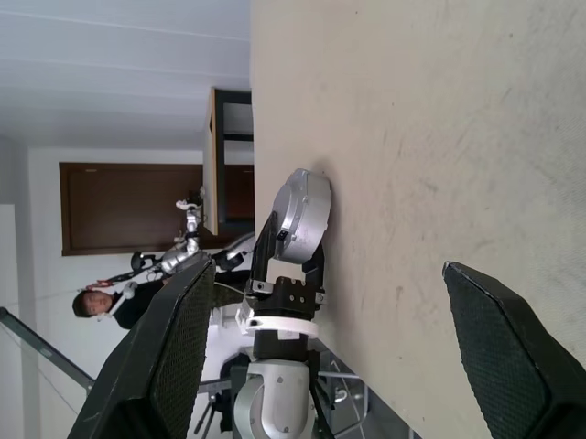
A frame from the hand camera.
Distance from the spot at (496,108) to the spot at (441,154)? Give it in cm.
3.9

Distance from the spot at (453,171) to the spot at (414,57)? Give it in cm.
7.5

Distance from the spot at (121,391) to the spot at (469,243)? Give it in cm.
16.2

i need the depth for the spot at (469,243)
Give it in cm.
17.2

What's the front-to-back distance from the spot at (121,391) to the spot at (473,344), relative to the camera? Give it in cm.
2.6

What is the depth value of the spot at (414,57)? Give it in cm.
20.6

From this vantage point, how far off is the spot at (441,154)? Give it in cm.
18.9

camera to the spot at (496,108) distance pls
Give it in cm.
15.3

